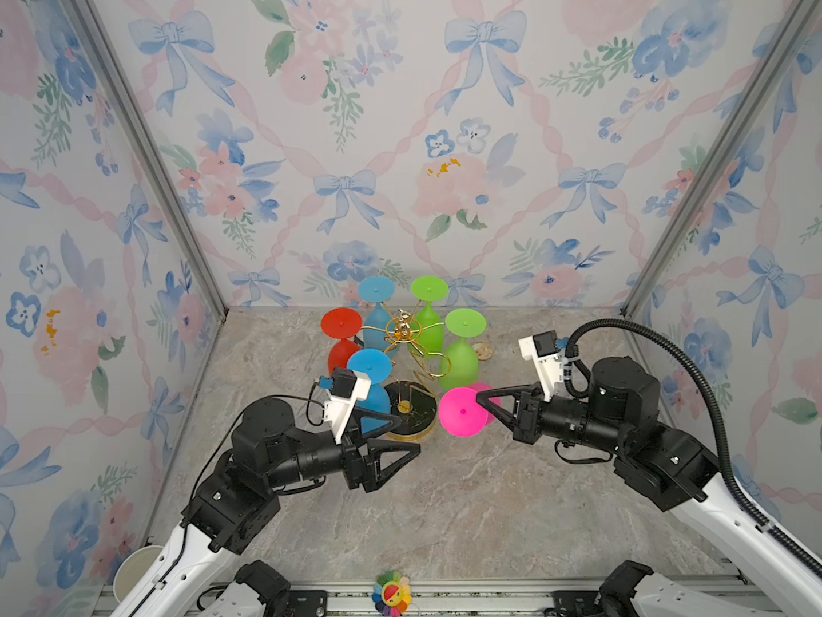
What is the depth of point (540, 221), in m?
1.060
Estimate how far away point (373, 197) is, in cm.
100.6
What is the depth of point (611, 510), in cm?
87.9
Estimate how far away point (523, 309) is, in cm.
124.0
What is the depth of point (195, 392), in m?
1.116
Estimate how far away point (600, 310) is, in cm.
123.9
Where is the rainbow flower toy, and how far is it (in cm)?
(392, 594), 76.7 cm
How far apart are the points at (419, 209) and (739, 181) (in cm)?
66.8
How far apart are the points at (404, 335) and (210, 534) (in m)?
0.451
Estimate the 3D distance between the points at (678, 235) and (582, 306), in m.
0.307
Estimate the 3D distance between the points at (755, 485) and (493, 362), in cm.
58.2
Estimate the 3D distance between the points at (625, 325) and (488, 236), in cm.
67.0
